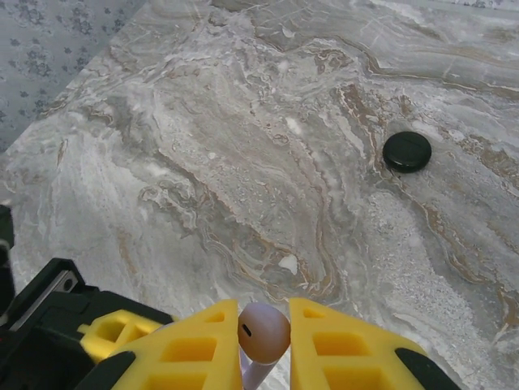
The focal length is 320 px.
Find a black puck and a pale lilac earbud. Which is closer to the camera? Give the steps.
Black puck: at (407, 151), depth ≈ 33.8 cm
Pale lilac earbud: at (263, 331), depth ≈ 8.3 cm
Depths: 8.3 < 33.8
Answer: pale lilac earbud
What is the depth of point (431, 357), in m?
0.271
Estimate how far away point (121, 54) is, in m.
0.576
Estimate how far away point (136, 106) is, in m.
0.503
